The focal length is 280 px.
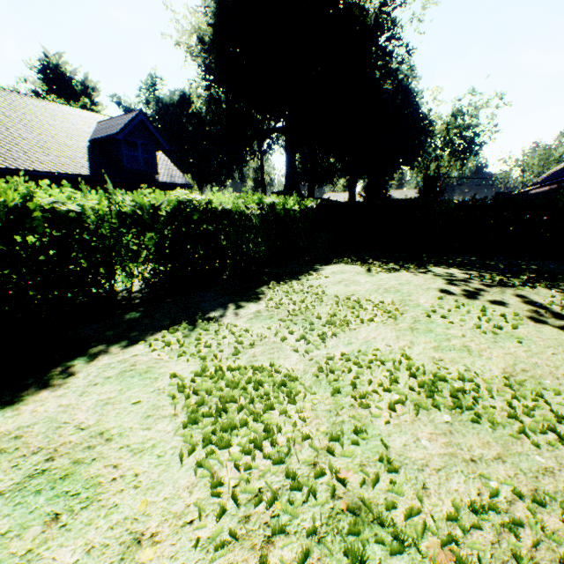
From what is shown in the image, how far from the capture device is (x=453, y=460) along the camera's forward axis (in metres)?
2.32

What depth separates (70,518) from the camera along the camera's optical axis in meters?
1.82

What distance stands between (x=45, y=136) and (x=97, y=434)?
55.3 feet

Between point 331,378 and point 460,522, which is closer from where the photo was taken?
point 460,522

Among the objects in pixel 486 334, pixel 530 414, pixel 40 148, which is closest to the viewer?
pixel 530 414

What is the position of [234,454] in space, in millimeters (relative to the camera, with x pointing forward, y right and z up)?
(2166, -362, -1323)

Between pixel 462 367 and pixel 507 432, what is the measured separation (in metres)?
1.19

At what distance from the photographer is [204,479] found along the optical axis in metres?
2.08

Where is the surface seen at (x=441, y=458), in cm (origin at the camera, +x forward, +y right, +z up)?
(233, 132, -146)

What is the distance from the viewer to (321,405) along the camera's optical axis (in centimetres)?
301

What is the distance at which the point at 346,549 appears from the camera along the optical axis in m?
1.61

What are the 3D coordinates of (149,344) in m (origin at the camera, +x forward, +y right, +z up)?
(4.02, -1.89, -0.88)

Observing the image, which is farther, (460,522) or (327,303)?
(327,303)

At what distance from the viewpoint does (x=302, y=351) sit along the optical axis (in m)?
4.38

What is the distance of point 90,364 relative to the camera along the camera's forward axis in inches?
143

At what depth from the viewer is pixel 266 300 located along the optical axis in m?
6.18

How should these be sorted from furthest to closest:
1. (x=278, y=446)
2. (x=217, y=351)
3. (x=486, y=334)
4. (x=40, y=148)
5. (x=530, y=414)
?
(x=40, y=148) > (x=486, y=334) > (x=217, y=351) > (x=530, y=414) > (x=278, y=446)

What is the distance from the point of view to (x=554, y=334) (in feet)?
15.7

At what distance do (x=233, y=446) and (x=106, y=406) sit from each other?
145 centimetres

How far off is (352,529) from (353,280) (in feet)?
21.3

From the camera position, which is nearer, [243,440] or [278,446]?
[278,446]

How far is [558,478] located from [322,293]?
4.66 metres

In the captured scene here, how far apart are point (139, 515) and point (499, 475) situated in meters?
2.64
